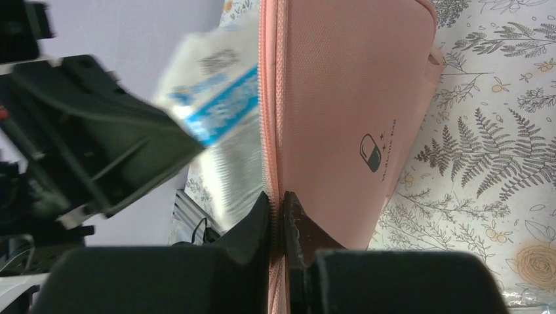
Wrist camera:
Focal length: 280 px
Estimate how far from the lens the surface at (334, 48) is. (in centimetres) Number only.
14.6
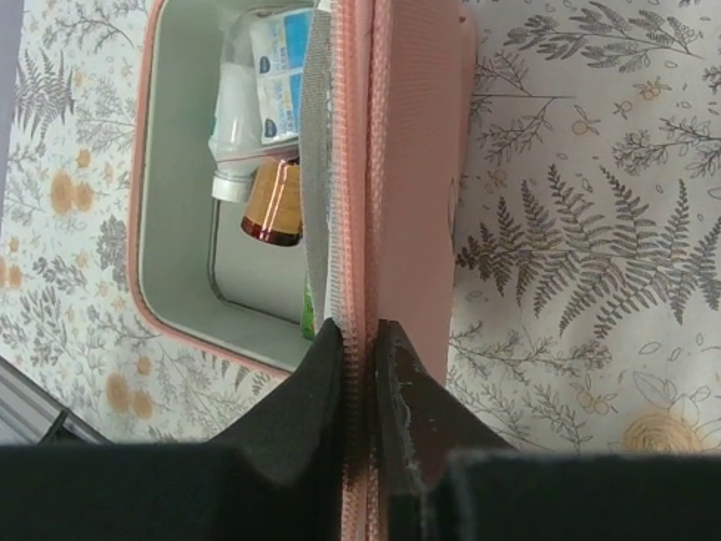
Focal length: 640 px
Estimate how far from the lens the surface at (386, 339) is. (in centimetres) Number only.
12.3
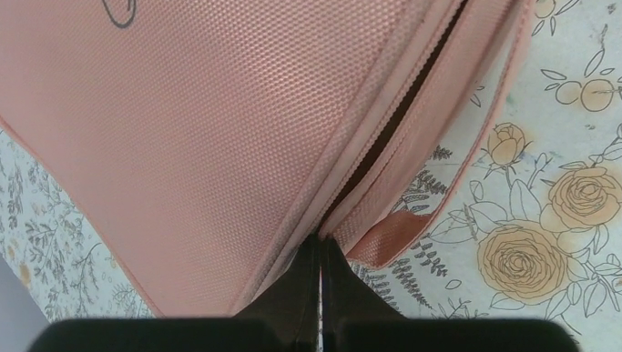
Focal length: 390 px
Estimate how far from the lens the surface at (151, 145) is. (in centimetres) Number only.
15.0
